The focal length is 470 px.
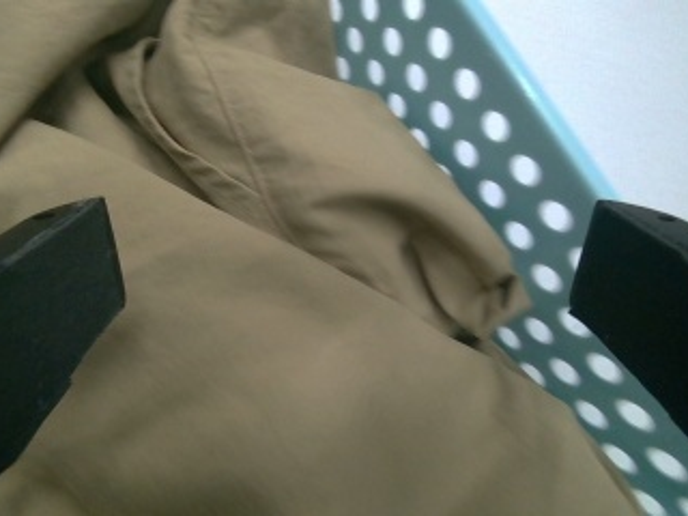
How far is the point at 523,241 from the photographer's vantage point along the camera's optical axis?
0.145 m

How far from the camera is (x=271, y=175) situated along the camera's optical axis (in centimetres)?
12.1

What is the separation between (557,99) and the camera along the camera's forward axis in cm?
23.7

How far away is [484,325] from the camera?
0.484ft

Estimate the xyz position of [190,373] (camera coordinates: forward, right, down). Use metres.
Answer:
(0.105, -0.035, 0.027)

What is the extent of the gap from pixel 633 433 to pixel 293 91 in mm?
139

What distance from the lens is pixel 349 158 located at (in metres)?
0.122

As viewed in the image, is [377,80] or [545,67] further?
[545,67]

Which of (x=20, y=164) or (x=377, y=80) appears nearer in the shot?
(x=20, y=164)

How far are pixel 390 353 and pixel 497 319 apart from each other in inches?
1.64

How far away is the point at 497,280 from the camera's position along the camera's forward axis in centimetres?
14.6

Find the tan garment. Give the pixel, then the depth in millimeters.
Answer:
(287,323), 115 millimeters

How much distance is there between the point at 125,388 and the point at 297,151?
0.070m

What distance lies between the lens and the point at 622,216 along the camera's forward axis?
8.2 cm

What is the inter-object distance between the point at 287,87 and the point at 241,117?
1.7 cm

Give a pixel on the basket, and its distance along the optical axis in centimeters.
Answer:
[502,130], 13.5 centimeters

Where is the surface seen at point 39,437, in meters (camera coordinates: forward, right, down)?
(0.098, -0.067, 0.040)

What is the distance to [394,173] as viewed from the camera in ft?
0.413
